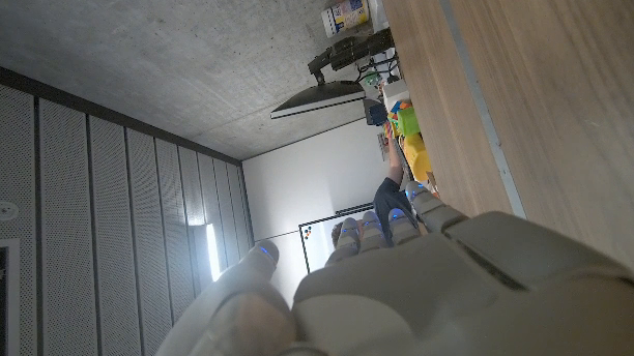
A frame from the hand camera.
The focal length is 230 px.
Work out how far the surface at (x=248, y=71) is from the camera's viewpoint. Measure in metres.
That's 1.393 metres.
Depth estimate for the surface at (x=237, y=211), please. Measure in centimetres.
229.1 centimetres.
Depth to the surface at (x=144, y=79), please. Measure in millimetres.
Looks like 1267 millimetres.
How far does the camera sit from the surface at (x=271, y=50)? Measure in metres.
That's 1.281 metres.
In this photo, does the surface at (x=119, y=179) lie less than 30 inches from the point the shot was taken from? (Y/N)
N
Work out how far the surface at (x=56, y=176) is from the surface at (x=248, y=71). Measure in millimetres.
The distance is about 1045 millimetres.
